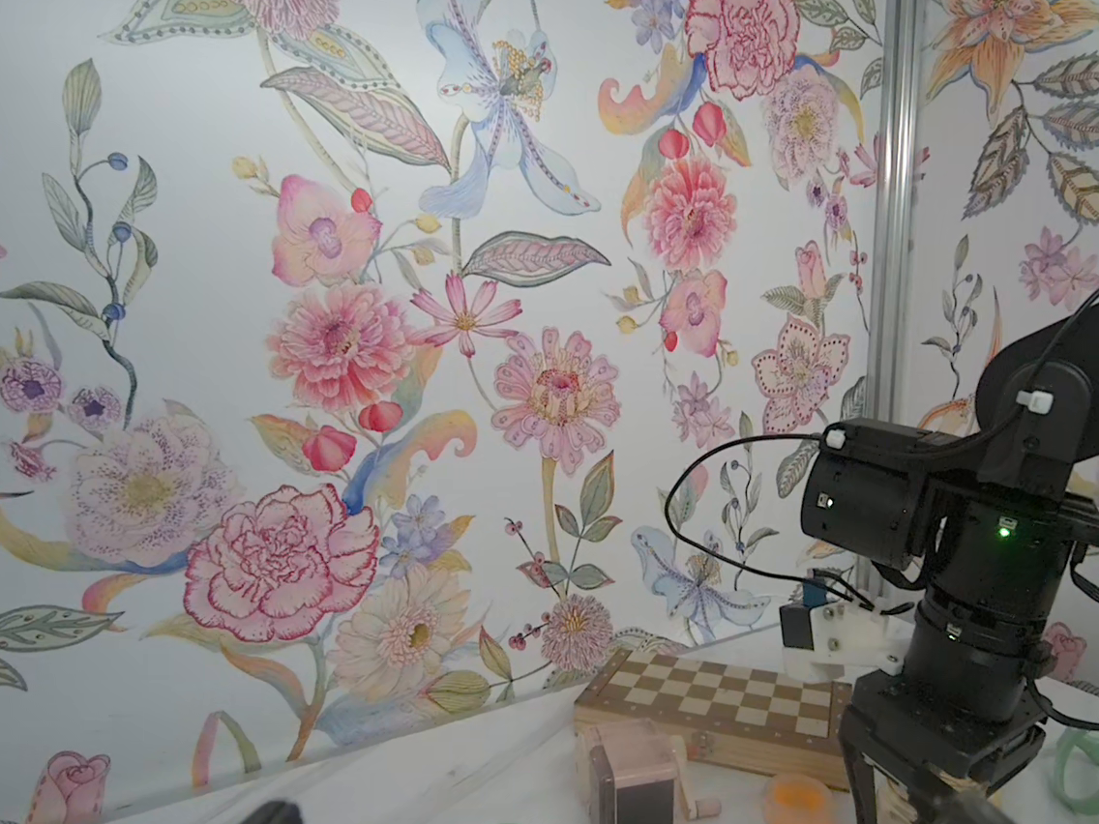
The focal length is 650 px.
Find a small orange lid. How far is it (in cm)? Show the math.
Location: (796, 807)
Endpoints: (763, 808), (834, 808)
Apparent size = 834 − 763 = 71 px
Actual size ≈ 5.1 cm
Depth = focal length × actual size / apparent size = 650 × 5.1 / 71 = 46.7 cm
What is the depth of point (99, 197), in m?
0.488
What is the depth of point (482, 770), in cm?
54.7
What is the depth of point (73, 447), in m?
0.496
